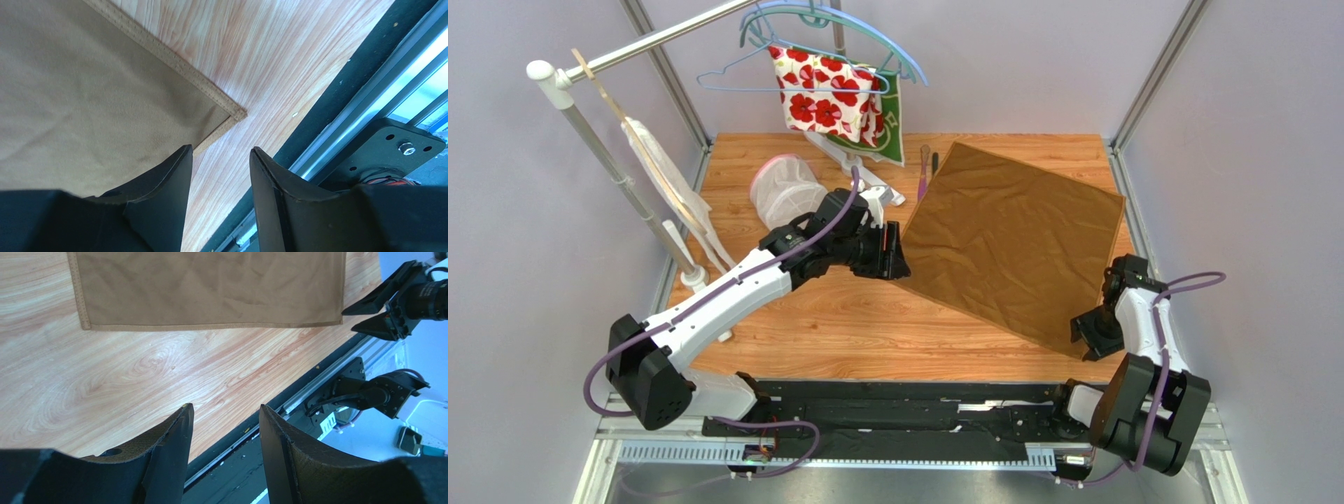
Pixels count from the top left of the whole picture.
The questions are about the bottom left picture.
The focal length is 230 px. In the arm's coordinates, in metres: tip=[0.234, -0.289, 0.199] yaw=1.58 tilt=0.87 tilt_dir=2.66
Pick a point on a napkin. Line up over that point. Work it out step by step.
Napkin: pixel (210, 288)
Where the gripper would land: (159, 377)
Error right in the picture ≈ 0.077 m
Error up in the picture ≈ 0.126 m
Picture right, in the arm's axes = (cos(yaw), sin(yaw)) = (cos(1.58), sin(1.58)) = (-0.009, 1.000)
Picture up, in the arm's axes = (-sin(yaw), cos(yaw)) = (-1.000, -0.009)
Move = error right × picture right + error up × picture up = 0.077 × (-0.009, 1.000) + 0.126 × (-1.000, -0.009) = (-0.127, 0.076) m
New position = tip + move = (0.234, -0.289) + (-0.127, 0.076) = (0.107, -0.213) m
Distance to move = √((-0.127)² + 0.076²) = 0.148 m
Lined up already (within 0.02 m)? 0.148 ≥ 0.02, so no
